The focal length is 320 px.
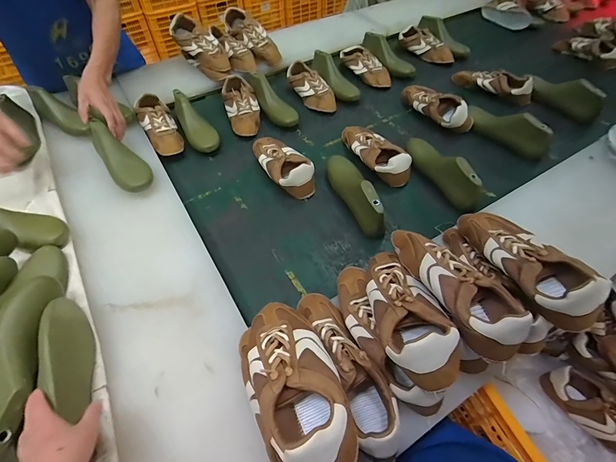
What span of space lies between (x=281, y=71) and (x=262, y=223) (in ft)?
2.110

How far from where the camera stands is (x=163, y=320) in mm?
565

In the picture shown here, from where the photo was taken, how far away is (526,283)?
482mm

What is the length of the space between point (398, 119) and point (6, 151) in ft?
3.247

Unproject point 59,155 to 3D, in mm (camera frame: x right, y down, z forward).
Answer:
(-631, -192, 814)

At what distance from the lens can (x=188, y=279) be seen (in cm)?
61.4

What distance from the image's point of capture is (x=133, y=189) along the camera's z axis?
29.15 inches

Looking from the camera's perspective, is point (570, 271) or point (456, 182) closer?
point (570, 271)

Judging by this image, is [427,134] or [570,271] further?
[427,134]

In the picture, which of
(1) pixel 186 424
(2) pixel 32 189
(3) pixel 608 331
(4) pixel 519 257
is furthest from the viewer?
(3) pixel 608 331

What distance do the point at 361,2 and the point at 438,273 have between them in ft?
7.010

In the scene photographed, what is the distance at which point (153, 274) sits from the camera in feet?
2.034

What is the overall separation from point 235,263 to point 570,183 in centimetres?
89.9

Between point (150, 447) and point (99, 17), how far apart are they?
971 millimetres

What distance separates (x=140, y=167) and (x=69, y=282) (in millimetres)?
312

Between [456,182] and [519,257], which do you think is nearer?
[519,257]

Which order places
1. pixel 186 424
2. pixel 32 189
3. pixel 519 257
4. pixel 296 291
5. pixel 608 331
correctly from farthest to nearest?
1. pixel 608 331
2. pixel 32 189
3. pixel 296 291
4. pixel 519 257
5. pixel 186 424

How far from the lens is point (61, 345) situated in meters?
0.473

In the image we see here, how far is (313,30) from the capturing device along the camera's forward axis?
1454 millimetres

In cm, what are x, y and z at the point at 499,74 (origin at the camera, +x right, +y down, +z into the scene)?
(63.6, -51.9, 106.3)

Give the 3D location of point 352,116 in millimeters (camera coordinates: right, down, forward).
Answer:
(147, -376, 1052)

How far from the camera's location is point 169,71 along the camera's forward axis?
1118 mm

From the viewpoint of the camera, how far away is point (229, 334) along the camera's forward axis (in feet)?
1.804
